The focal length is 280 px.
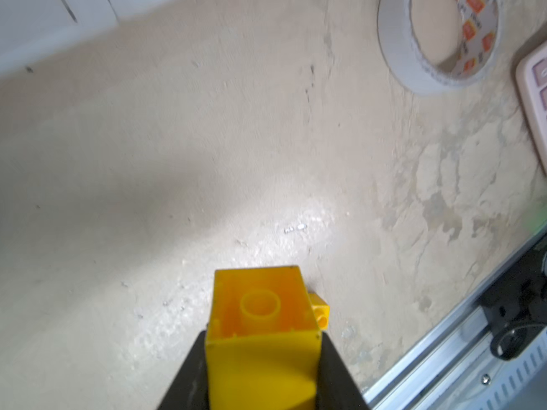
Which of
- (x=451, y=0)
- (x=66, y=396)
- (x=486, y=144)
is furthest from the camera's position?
(x=486, y=144)

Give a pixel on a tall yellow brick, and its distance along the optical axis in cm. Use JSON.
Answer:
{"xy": [259, 384], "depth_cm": 7.6}

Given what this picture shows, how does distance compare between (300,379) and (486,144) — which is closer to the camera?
(300,379)

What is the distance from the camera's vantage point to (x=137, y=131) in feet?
0.510

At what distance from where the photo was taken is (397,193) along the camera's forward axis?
8.60 inches

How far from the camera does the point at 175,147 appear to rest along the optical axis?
16.3 centimetres

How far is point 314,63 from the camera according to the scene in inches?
7.22

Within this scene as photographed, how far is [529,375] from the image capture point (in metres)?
0.293

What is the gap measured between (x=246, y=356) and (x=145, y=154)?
125mm

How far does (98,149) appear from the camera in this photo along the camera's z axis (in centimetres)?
15.1

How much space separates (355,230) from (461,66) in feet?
0.474

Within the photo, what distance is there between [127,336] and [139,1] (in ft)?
0.547

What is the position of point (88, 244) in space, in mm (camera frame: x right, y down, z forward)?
(-103, 20, 155)

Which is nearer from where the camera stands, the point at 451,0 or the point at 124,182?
the point at 124,182

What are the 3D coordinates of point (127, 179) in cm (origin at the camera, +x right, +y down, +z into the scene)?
(-8.3, -1.4, 15.7)

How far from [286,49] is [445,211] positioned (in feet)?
0.578

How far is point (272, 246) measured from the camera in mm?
191

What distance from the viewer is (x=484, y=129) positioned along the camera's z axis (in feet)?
0.784
